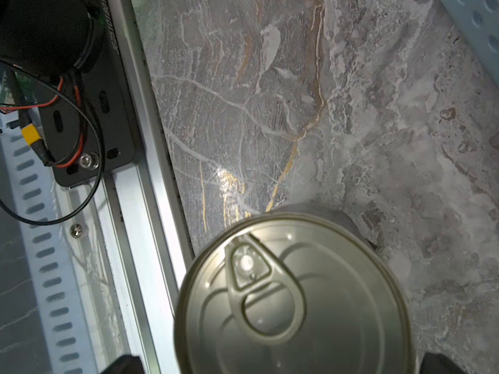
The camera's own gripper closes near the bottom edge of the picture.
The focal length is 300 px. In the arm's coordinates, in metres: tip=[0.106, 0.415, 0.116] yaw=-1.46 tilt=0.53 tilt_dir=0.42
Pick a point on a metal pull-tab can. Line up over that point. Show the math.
Metal pull-tab can: pixel (293, 338)
Where the gripper would land: (286, 369)
Offset right in the picture ~ 0.002 m
Offset up in the picture ~ 0.010 m
Picture right, in the arm's axes = (cos(yaw), sin(yaw)) = (cos(-1.46), sin(-1.46)) = (0.111, -0.994)
Picture up, in the arm's axes = (-sin(yaw), cos(yaw)) = (0.994, 0.111)
Move = offset right * picture right + offset up * picture up = 0.002 * (0.111, -0.994) + 0.010 * (0.994, 0.111) = (0.010, -0.001) m
Goal = tip + move = (0.106, 0.415) + (0.010, -0.001) = (0.116, 0.414) m
Distance to move = sqrt(0.010**2 + (-0.001)**2) = 0.010 m
Lined up before moving (within 0.02 m)? 0.010 < 0.02, so yes
